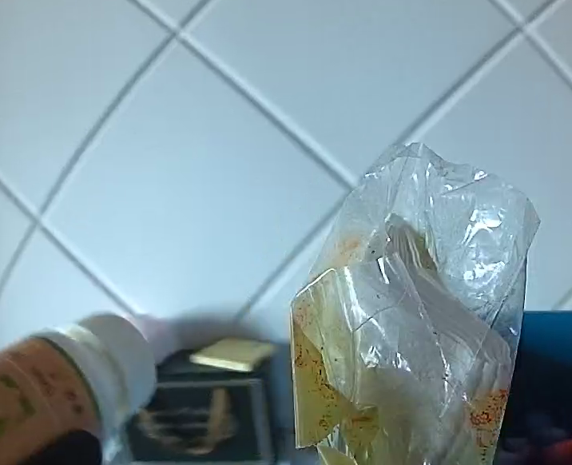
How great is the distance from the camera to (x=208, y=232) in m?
0.843

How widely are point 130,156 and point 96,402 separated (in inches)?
29.48

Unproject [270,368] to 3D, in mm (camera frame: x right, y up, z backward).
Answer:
(-28, -218, -774)

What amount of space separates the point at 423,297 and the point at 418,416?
0.018 metres

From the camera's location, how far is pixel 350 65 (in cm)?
79.0

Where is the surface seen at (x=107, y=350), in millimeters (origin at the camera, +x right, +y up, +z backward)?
(-65, -39, -164)

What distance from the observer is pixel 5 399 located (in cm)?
12.0

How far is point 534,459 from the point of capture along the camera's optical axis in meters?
0.311

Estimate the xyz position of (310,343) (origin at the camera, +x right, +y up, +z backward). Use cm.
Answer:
(0.4, -1.7, -7.5)

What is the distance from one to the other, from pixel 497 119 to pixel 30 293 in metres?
0.922

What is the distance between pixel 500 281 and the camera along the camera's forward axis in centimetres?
7.4

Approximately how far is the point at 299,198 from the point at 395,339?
2.496ft

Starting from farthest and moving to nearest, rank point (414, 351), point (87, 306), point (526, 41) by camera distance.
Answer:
point (87, 306) > point (526, 41) > point (414, 351)

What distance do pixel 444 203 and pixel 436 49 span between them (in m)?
0.787

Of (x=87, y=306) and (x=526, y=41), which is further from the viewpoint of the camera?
(x=87, y=306)

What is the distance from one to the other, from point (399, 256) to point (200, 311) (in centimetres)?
81.4

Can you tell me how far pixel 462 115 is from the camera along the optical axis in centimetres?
78.3

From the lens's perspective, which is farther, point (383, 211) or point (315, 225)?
point (315, 225)

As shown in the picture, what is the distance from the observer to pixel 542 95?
763 mm

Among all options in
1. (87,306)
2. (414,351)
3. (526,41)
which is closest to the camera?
(414,351)

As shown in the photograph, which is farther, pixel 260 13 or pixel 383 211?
pixel 260 13

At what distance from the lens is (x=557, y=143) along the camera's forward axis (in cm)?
77.0

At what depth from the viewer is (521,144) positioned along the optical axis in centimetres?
77.7
